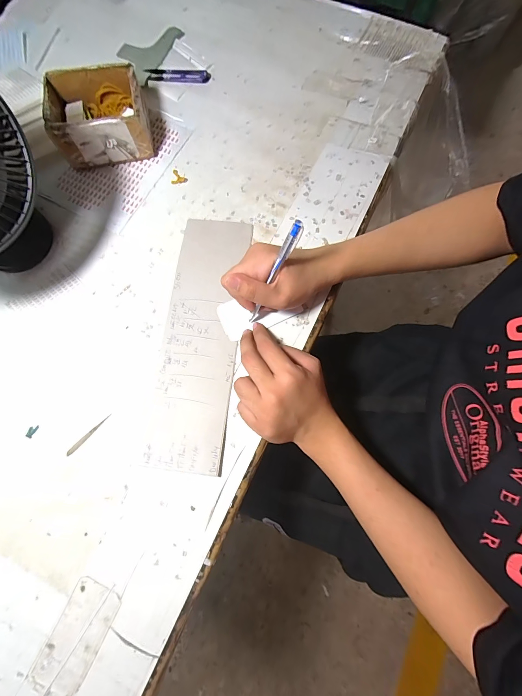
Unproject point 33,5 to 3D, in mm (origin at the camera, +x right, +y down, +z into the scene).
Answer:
(-399, -600, 535)

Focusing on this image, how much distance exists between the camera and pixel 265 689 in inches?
37.87

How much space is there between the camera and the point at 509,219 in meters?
0.316

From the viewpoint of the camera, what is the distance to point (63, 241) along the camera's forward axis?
1.380ft

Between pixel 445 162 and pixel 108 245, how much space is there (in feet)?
2.107

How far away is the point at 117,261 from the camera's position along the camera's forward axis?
1.340ft

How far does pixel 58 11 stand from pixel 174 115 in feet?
1.056

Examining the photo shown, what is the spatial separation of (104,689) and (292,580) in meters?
0.951

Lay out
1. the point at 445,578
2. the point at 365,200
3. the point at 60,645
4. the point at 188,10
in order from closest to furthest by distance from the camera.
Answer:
the point at 445,578 → the point at 60,645 → the point at 365,200 → the point at 188,10

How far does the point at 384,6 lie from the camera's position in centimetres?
174.4

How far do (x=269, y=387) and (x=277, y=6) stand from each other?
0.679m

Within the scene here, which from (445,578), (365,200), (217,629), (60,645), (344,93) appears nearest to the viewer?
(445,578)

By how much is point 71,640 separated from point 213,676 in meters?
1.069

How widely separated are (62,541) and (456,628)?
1.240ft

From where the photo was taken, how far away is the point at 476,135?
1.502 m

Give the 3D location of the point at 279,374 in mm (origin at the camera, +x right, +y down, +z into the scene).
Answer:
(19, 27, 316)

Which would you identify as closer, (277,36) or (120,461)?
(120,461)

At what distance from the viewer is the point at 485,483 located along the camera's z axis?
266mm

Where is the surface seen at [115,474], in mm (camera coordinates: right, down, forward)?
(-160, 139, 337)

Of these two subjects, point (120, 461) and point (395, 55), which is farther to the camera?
point (395, 55)

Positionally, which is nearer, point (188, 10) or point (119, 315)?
point (119, 315)

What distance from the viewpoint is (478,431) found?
0.981ft

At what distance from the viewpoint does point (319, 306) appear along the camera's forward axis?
0.382 meters
